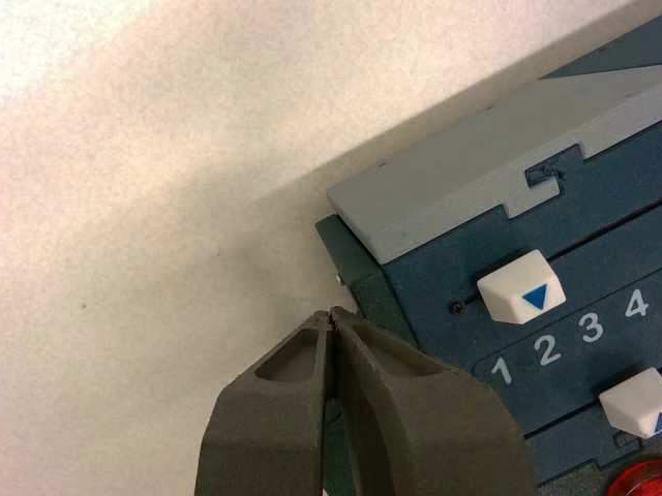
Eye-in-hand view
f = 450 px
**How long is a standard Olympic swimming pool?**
An Olympic swimming pool is 50 metres long.

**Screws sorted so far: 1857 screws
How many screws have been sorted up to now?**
1857 screws

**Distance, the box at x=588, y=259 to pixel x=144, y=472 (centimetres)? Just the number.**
22.5

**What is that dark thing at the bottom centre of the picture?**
The gripper's two fingers

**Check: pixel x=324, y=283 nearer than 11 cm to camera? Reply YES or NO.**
NO.

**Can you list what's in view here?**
There is a dark gripper, a pale speckled surface, and a dark blue panel with a grey piece, white sliders, printed numbers and a round red part.

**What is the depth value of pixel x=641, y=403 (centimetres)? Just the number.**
13.5

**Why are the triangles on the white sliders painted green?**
The triangles on the white sliders are actually blue, not green.

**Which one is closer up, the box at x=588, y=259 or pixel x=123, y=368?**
box at x=588, y=259

